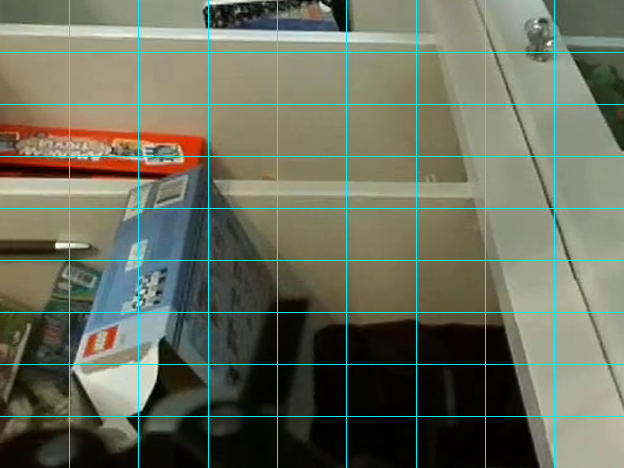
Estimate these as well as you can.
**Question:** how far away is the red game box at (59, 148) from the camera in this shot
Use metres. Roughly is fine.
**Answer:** 0.93 meters

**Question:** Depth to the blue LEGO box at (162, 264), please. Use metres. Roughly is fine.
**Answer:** 0.58 meters

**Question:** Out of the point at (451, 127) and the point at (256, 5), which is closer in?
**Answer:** the point at (451, 127)

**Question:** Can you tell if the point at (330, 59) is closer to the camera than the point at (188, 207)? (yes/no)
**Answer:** no

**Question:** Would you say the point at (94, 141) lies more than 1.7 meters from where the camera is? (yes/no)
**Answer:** no

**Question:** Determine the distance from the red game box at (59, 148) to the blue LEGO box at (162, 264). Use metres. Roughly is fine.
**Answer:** 0.39 meters

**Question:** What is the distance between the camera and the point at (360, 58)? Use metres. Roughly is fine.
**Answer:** 0.93 meters

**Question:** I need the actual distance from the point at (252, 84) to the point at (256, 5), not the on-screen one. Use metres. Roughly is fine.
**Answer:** 0.27 meters

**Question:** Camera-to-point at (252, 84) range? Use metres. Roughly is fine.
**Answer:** 0.94 meters

